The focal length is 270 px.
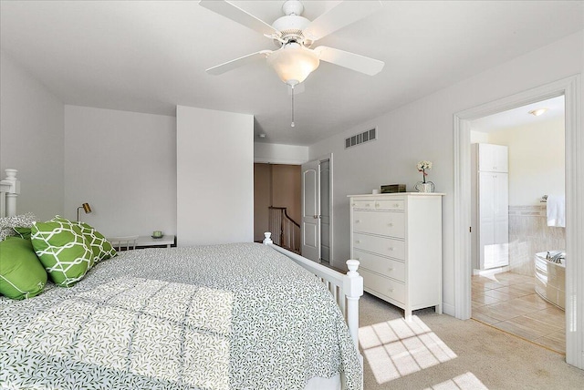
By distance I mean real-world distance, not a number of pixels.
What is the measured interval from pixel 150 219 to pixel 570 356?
4795mm

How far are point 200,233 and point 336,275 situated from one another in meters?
2.45

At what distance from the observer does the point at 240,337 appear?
1.32m

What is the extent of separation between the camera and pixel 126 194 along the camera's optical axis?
392cm

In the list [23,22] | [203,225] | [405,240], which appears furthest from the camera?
[203,225]

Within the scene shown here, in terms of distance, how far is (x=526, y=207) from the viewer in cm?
447

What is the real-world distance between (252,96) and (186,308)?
101 inches

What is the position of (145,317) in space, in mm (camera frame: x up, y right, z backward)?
(-585, -698, -1265)

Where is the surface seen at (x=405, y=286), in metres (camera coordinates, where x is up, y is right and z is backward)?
(-0.98, 1.22, -2.85)

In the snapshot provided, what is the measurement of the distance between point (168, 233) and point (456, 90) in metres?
4.27

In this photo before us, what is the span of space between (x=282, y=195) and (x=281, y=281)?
6136 mm

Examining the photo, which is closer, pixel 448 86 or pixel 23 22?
pixel 23 22

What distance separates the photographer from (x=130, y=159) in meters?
3.96

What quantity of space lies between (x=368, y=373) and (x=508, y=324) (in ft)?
5.83

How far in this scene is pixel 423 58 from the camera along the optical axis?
7.73 ft

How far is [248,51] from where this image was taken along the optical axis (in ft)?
7.31

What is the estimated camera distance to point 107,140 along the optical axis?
3840 millimetres

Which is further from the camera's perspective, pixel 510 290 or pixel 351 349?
pixel 510 290

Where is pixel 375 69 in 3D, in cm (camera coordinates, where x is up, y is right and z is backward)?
(85, 57, -180)

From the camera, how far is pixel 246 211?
12.7 ft

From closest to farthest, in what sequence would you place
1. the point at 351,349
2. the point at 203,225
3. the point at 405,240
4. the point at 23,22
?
the point at 351,349, the point at 23,22, the point at 405,240, the point at 203,225

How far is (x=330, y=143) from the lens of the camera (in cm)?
524
